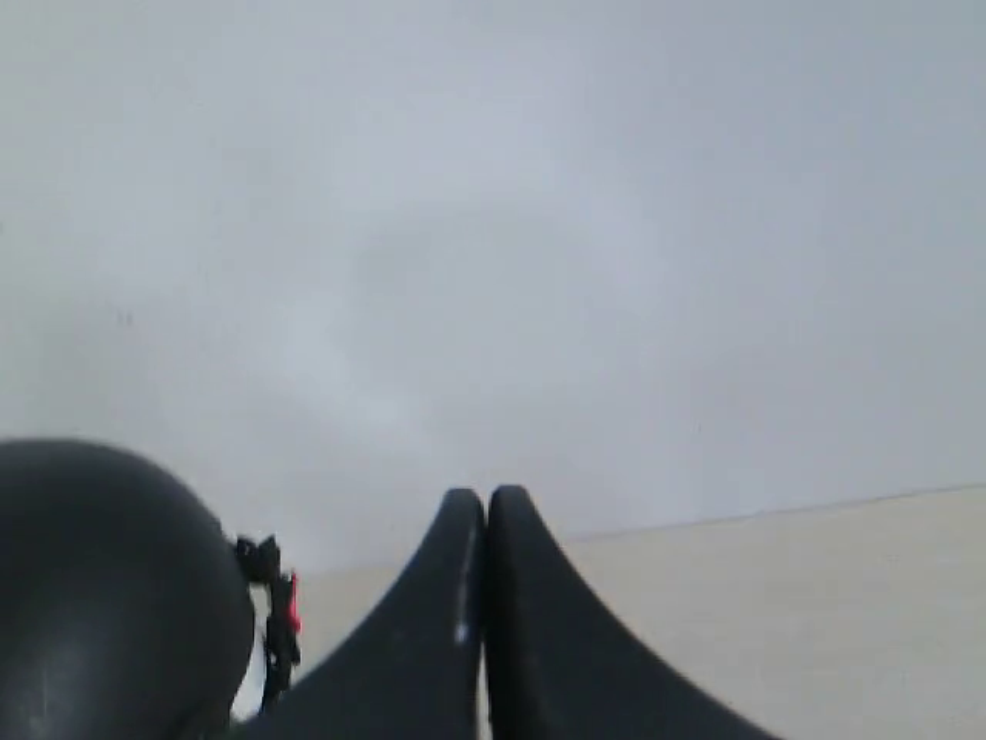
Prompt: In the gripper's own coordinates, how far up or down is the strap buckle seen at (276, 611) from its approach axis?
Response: 19.7cm down

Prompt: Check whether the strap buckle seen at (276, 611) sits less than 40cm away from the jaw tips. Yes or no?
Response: yes

